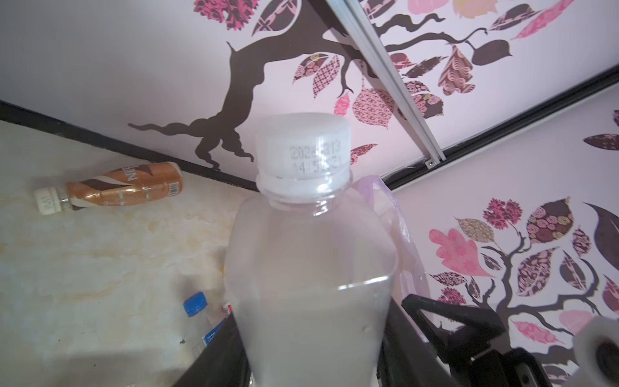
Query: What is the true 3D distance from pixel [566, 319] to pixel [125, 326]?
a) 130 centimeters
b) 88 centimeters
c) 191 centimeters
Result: b) 88 centimeters
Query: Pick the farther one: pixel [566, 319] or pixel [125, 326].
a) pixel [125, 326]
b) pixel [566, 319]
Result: b) pixel [566, 319]
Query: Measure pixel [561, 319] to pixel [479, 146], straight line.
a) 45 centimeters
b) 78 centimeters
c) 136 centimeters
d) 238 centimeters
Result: a) 45 centimeters
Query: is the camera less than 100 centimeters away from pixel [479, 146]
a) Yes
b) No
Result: a) Yes
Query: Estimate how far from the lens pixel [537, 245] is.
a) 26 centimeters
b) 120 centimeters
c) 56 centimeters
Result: c) 56 centimeters
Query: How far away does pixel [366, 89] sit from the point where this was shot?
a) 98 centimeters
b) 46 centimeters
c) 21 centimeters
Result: b) 46 centimeters
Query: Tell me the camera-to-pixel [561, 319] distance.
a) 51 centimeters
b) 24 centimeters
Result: a) 51 centimeters
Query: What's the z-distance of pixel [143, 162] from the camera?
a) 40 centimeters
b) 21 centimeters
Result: a) 40 centimeters
